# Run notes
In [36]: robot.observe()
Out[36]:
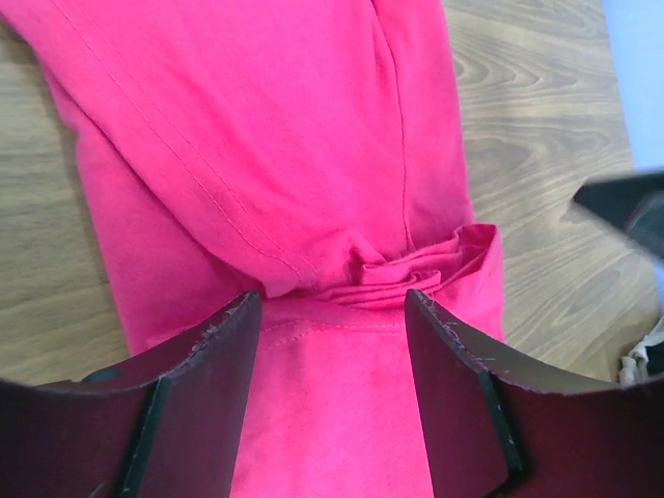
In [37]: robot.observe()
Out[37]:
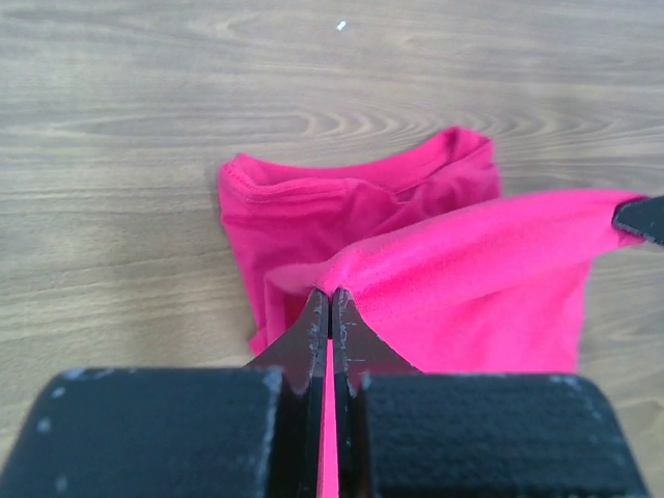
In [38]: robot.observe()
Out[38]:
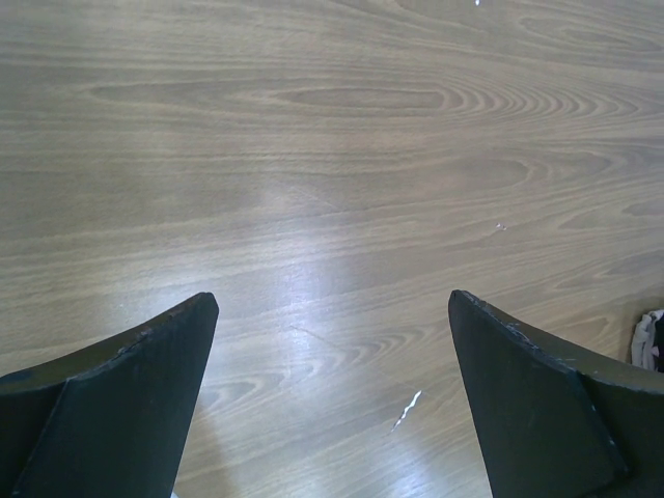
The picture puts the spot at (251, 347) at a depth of 30.4 cm.
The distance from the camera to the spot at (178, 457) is 11.4 cm.
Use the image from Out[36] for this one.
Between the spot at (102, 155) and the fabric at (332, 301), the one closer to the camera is the spot at (102, 155).
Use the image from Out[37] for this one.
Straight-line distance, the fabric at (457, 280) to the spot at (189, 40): 24.6 cm.
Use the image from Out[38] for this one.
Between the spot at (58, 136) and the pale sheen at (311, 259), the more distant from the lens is the pale sheen at (311, 259).
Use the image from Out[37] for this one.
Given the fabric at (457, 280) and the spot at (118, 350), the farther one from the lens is the spot at (118, 350).
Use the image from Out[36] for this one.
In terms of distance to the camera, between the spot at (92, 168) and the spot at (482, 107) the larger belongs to the spot at (482, 107).
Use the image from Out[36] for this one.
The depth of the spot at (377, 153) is 20.6 cm.
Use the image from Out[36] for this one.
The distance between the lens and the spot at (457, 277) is 19.2 cm.
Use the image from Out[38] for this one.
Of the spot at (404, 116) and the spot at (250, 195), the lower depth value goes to the spot at (250, 195).
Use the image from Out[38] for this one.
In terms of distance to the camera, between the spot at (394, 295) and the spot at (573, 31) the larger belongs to the spot at (573, 31).
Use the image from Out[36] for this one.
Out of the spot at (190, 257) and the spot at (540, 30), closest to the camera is the spot at (190, 257).
